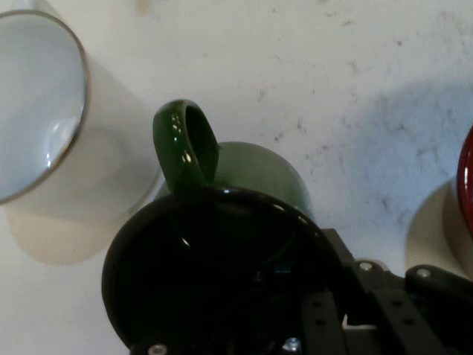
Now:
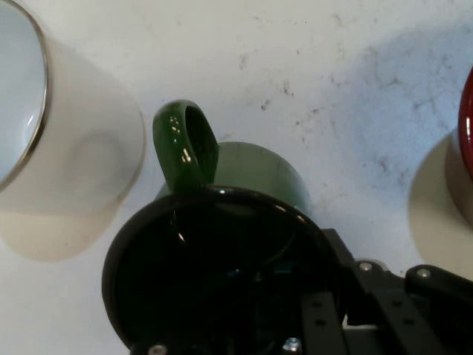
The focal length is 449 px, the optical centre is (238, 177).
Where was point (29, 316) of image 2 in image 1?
[30, 317]
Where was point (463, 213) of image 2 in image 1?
[456, 257]
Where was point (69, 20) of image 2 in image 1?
[103, 41]
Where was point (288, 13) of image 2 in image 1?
[307, 55]
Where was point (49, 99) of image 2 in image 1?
[85, 112]
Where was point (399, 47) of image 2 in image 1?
[407, 97]
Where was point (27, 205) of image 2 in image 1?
[48, 207]
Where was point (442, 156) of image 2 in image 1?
[440, 202]
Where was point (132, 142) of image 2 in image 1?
[150, 159]
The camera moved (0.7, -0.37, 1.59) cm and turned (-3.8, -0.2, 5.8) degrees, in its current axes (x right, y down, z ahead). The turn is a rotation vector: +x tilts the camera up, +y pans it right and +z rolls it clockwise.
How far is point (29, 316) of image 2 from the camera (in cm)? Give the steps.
Match in image 1: (30, 317)
Lens distortion: small
With the camera's turn undone = (30, 317) rotated by (3.8, 0.2, -5.8) degrees = (49, 304)
Shift in x = 49 − 29 = 20 px
Pixels from centre = 49 − 238 = -189 px
Depth = (focal length × move right − pixels from centre × move ahead) ÷ shift = (449 × 0.7 − (-189) × 1.59) ÷ 20 = (314.3 − (-300.51)) ÷ 20 = 614.81 ÷ 20 = 30.7 cm
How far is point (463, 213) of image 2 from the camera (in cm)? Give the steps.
Match in image 1: (456, 257)
Lens distortion: small
With the camera's turn undone = (456, 257) rotated by (3.8, 0.2, -5.8) degrees = (462, 204)
Shift in y = 204 − 213 = -9 px, too small to triangulate
Depth by eye ≈ 23.4 cm
